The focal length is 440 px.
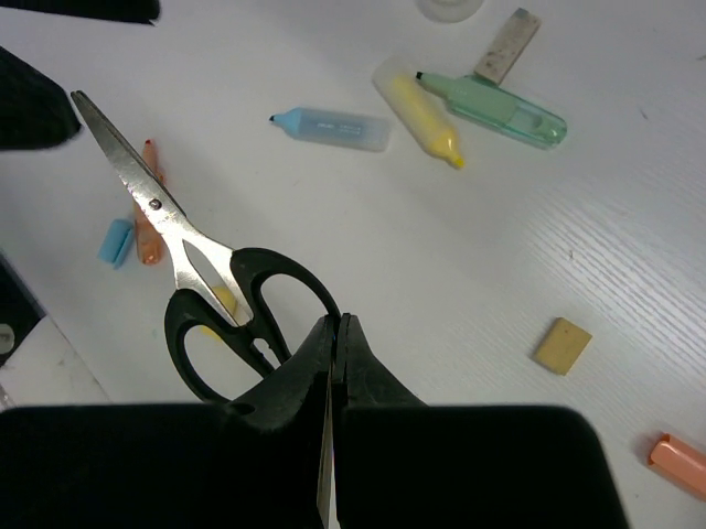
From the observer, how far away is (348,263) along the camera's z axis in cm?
33.7

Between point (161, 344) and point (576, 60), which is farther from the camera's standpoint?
point (161, 344)

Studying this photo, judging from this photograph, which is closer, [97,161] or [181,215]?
[181,215]

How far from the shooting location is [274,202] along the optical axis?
1.182 ft

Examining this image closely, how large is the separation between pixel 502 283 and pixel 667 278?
10.2 centimetres

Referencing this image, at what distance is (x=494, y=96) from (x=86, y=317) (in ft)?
1.31

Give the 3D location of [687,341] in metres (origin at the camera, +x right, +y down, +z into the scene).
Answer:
(0.209, 0.046, 0.270)

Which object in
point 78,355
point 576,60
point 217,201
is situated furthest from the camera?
point 78,355

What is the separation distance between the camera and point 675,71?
11.26 inches

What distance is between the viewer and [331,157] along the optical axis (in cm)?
35.0

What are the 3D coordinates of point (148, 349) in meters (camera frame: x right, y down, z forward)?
(-0.182, 0.072, 0.381)

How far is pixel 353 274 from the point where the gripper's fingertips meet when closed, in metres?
0.19

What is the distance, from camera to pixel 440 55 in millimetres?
332

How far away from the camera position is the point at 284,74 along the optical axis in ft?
1.21

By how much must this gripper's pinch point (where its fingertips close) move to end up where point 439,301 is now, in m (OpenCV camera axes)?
(0.066, 0.005, 0.166)

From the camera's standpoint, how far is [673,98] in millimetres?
285

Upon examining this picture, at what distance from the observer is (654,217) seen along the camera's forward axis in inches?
11.08

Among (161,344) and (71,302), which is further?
(71,302)

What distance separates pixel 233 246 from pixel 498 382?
0.23 m

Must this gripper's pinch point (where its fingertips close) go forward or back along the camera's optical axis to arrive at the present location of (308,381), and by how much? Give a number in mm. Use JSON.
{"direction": "back", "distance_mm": 61}

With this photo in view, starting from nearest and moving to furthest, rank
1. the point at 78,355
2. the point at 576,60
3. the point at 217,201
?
the point at 576,60 → the point at 217,201 → the point at 78,355

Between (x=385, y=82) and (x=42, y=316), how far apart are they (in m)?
0.39

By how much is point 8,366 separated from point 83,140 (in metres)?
0.23

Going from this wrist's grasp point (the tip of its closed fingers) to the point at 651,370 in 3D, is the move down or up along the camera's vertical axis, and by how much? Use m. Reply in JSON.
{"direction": "down", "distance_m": 0.046}

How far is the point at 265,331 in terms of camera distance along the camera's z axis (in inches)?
5.67

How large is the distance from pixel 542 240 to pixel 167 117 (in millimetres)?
341

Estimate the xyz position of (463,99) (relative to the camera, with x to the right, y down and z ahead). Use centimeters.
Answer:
(7.9, -12.1, 31.4)
